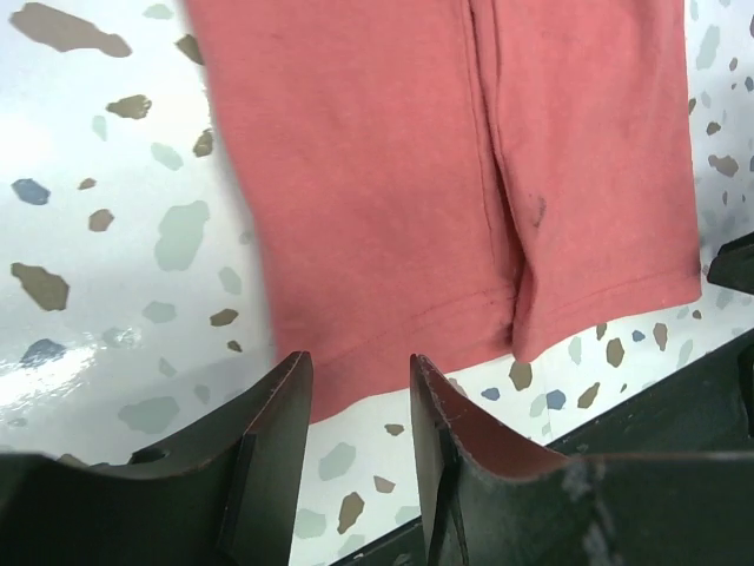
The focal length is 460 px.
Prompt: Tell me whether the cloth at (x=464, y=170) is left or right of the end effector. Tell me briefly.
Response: Pretty sure it's right.

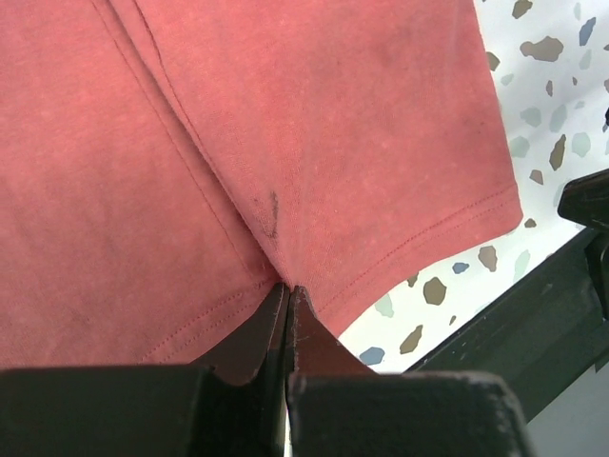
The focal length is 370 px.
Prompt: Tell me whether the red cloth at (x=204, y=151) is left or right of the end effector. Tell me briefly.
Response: Pretty sure it's left.

